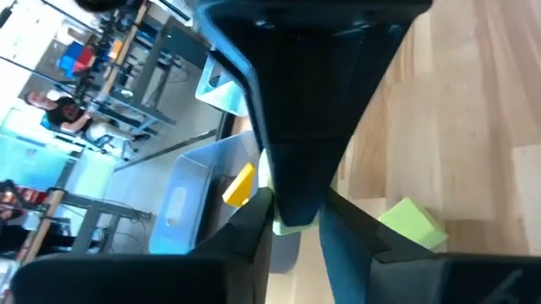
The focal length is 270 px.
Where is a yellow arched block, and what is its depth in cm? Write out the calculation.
Location: (235, 197)
Endpoints: (229, 204), (255, 171)
Size in the image = √((255 − 229)² + (204 − 171)²) = 42 px
Actual size ≈ 5.7 cm
Depth = focal length × actual size ÷ size in the image = 270 × 5.7 ÷ 42 = 36.6 cm
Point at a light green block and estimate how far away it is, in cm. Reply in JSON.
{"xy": [407, 218], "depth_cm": 19.2}
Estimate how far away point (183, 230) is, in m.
0.39
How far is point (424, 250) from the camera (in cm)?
6.4
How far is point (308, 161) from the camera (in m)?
0.08
